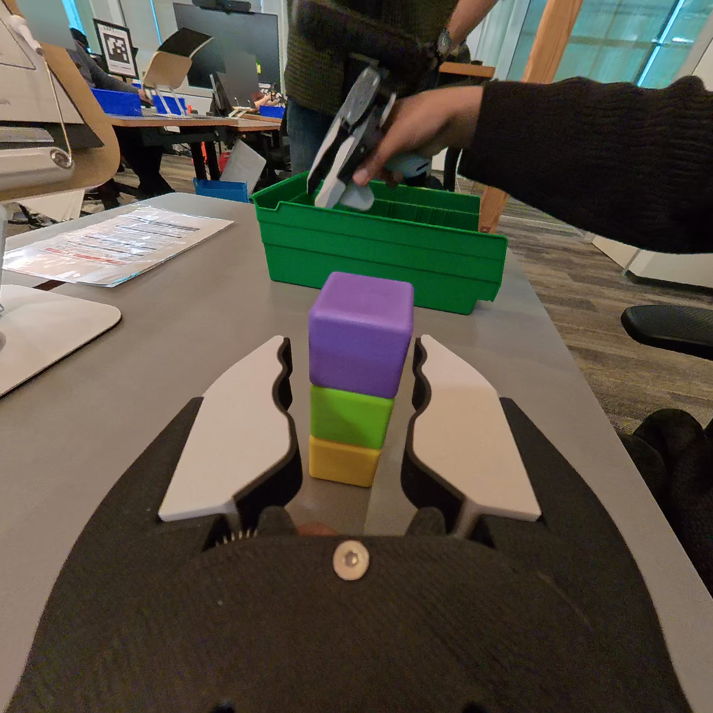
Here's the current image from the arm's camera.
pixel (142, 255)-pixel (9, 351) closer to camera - Pixel (9, 351)
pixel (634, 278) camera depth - 260 cm
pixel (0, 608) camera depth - 13 cm
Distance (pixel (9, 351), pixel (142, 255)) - 22 cm
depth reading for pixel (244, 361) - 11 cm
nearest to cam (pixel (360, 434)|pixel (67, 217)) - Pixel (360, 434)
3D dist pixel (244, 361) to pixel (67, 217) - 270 cm
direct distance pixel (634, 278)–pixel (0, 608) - 365 cm
